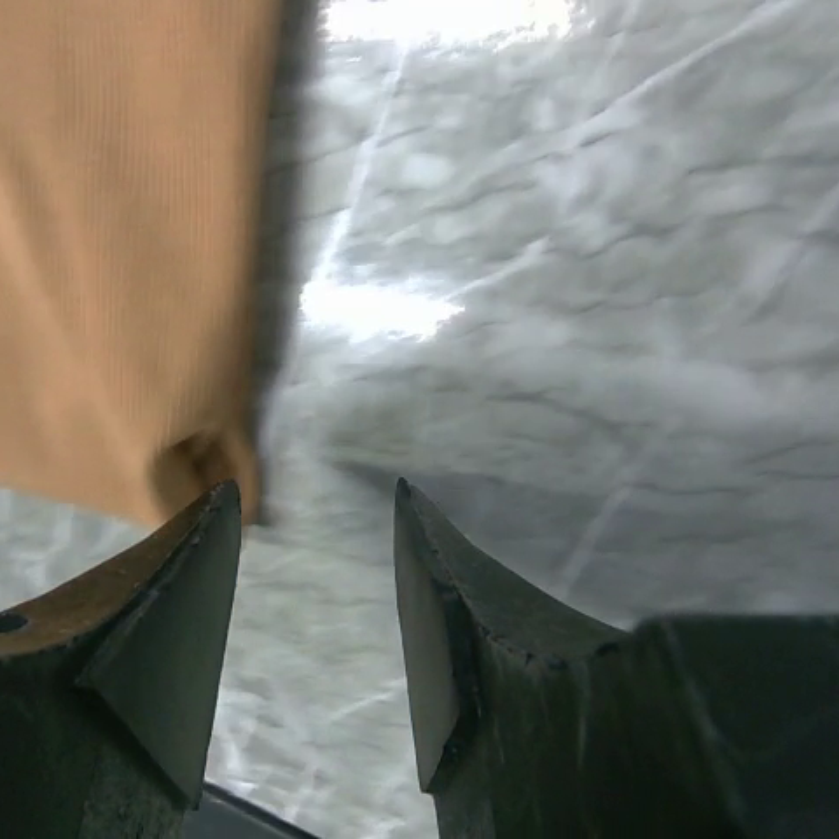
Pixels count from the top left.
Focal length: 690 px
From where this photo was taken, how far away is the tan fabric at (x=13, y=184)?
5.6 in.
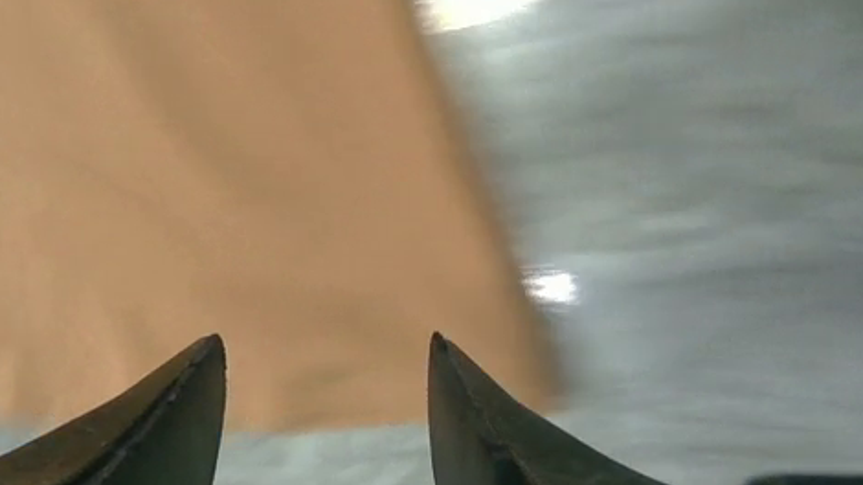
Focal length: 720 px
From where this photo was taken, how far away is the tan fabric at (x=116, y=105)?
10.6 in.
